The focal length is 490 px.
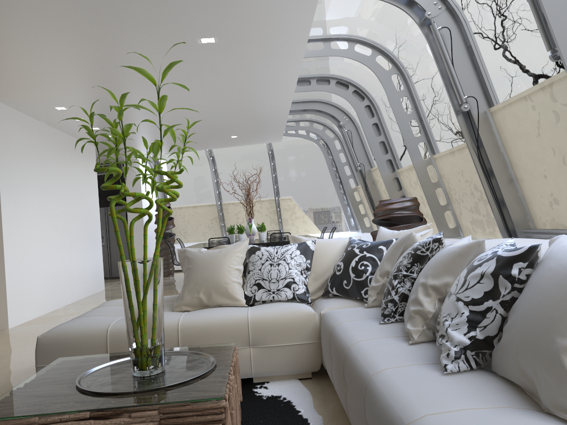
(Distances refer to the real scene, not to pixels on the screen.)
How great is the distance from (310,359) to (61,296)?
5905 mm

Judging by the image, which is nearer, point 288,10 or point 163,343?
point 163,343

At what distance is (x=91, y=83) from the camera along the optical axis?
588 cm

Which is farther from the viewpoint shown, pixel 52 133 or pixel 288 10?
pixel 52 133

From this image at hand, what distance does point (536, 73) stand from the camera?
3.62 metres

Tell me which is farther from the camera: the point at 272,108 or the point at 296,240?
the point at 272,108

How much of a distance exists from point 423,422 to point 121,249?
148 cm

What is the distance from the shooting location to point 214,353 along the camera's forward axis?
250 centimetres

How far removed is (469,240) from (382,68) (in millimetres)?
3922

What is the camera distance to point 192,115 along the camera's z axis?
792cm

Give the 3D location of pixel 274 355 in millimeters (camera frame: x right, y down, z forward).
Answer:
(-56, 936, 3212)

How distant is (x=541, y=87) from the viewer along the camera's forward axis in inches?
137

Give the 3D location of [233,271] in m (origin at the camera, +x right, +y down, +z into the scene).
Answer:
(-0.37, 0.44, 3.63)

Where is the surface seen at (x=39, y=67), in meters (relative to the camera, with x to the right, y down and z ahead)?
(-2.58, -1.54, 5.19)

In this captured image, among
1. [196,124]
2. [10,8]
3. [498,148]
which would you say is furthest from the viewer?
[196,124]

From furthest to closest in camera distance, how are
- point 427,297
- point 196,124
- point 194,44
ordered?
point 196,124
point 194,44
point 427,297

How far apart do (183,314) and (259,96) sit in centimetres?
436

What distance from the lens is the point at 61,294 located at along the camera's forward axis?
7810 mm

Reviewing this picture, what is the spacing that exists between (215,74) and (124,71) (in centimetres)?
104

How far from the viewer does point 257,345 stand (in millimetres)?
3216

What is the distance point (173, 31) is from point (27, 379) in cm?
333

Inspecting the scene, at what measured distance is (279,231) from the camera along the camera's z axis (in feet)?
41.3

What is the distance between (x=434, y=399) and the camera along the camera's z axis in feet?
4.96
